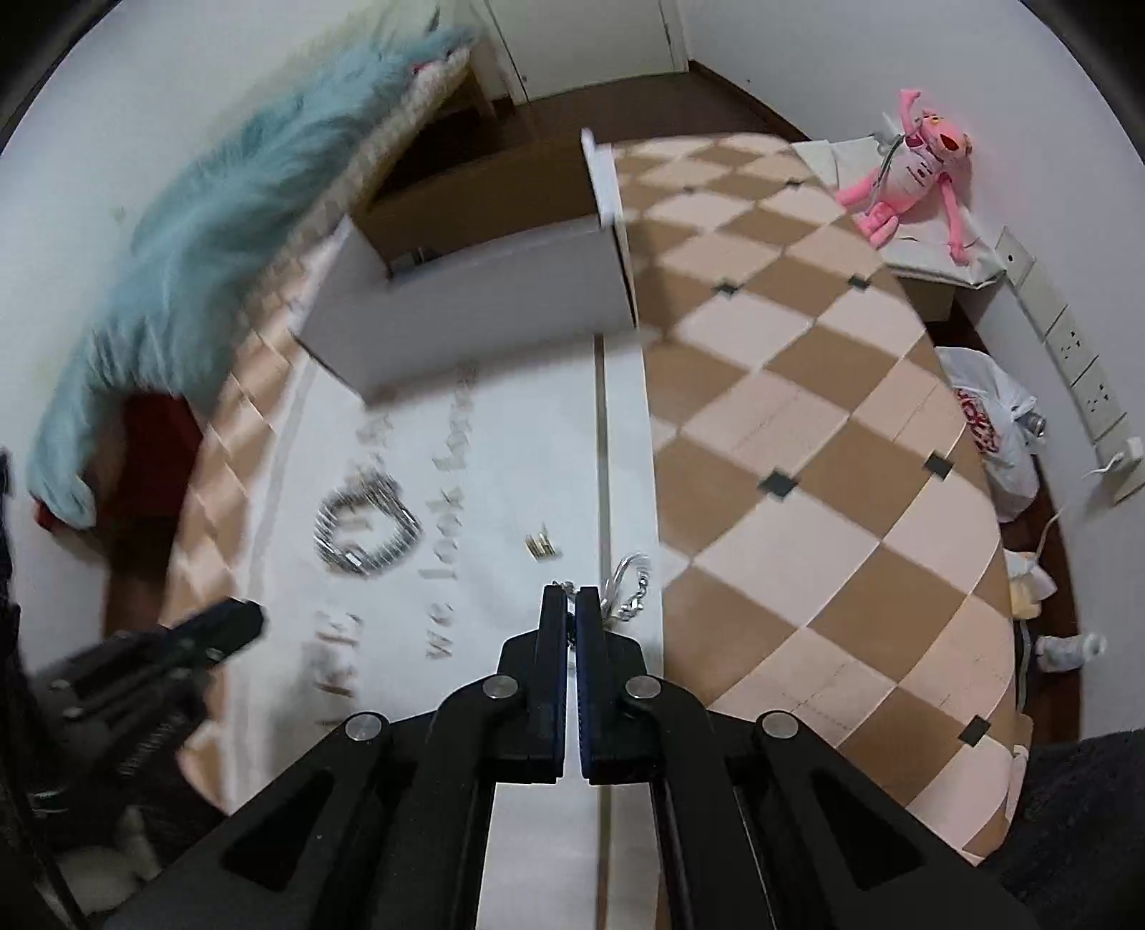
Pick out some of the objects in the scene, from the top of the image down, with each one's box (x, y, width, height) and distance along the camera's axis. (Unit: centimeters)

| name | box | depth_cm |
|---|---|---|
| white cardboard box | [295, 131, 342, 270] | 17.4 |
| silver chain bracelet | [314, 469, 108, 107] | 22.9 |
| silver chain bracelet | [554, 552, 97, 72] | 17.1 |

